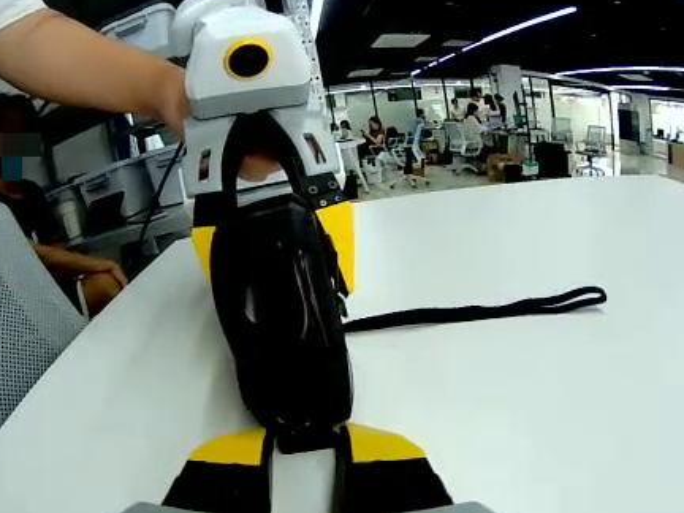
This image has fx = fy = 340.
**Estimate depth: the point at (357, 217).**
43.5 cm

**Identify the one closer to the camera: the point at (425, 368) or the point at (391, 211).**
the point at (425, 368)

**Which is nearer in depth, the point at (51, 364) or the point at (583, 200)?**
the point at (51, 364)

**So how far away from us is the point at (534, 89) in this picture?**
472.4 cm

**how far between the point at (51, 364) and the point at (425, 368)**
27.0 cm

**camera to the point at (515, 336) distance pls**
16.2 cm

